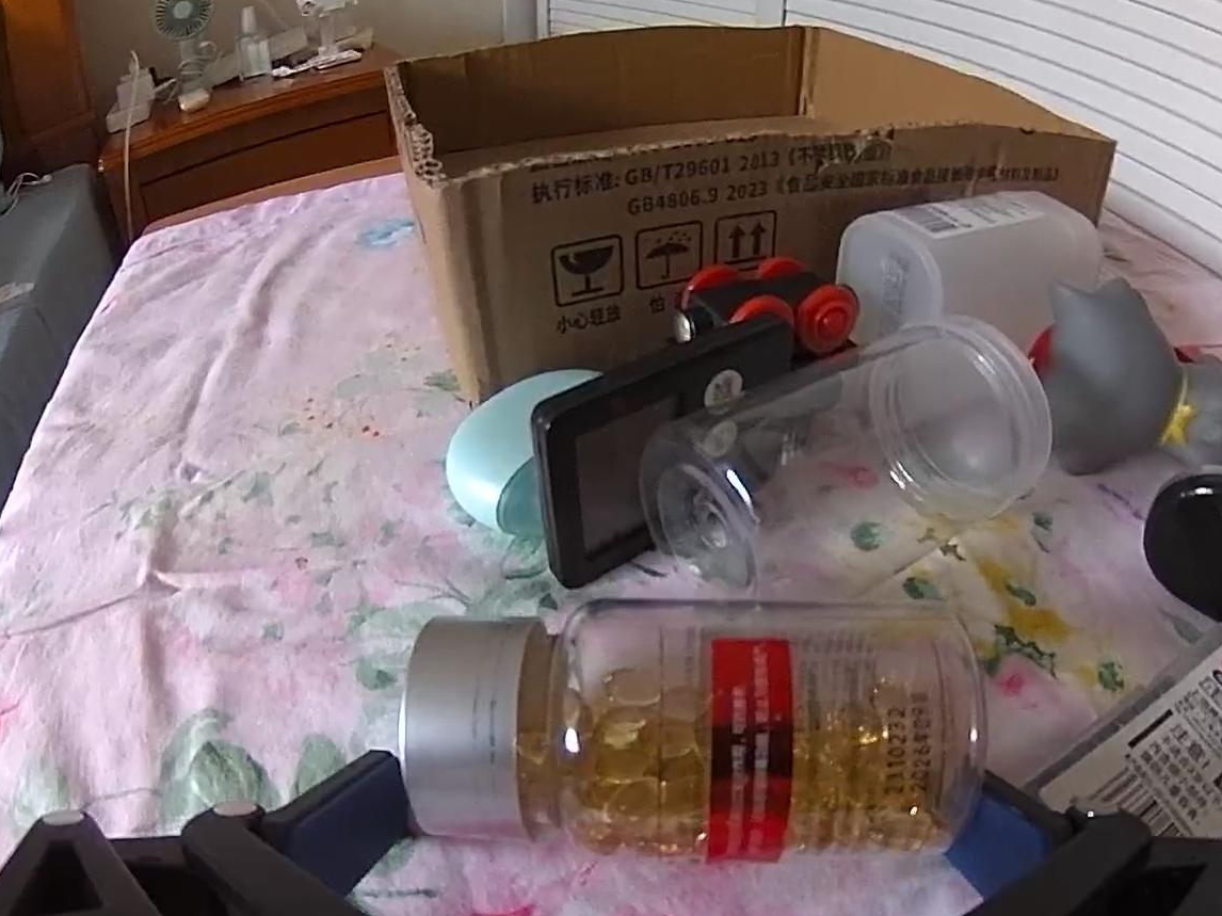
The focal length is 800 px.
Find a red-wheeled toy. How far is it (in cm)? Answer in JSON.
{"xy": [721, 295], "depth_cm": 19.5}
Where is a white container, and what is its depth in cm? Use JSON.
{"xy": [982, 256], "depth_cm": 19.5}
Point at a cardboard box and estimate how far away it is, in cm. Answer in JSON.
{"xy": [579, 170], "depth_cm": 18.2}
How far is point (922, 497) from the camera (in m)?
0.206
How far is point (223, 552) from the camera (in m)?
0.193
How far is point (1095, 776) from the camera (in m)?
0.138
